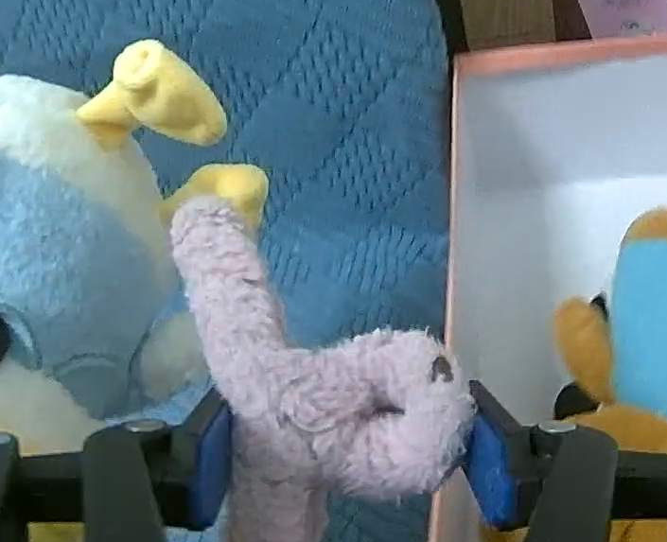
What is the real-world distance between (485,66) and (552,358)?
179 millimetres

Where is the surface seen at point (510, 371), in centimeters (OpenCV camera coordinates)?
(10.1, 5.8, 38.5)

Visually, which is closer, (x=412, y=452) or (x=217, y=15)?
(x=412, y=452)

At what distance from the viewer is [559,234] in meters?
0.44

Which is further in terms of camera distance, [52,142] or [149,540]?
[52,142]

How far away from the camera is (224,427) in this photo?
0.12m

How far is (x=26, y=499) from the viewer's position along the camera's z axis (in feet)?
0.28

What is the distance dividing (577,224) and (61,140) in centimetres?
35.1

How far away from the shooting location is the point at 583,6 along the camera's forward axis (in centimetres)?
92.4

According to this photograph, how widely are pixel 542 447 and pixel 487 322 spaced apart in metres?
0.31

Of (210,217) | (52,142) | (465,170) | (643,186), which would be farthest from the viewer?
(643,186)

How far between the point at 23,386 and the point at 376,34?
0.899 ft

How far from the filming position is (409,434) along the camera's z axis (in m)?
0.11

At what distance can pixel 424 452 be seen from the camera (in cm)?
11.1

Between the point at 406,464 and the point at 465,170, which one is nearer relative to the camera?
the point at 406,464

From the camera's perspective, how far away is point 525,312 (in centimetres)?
41.0

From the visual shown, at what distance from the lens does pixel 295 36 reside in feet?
1.27

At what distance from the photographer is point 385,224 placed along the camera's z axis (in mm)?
472

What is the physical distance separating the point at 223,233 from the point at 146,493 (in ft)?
0.25

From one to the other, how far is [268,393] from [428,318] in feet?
1.05

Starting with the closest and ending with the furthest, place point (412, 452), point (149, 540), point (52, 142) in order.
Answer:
1. point (149, 540)
2. point (412, 452)
3. point (52, 142)

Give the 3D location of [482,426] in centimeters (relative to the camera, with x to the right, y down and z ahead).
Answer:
(2.5, 2.6, 11.1)

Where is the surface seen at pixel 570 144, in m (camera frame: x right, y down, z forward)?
(0.158, -0.083, 0.435)
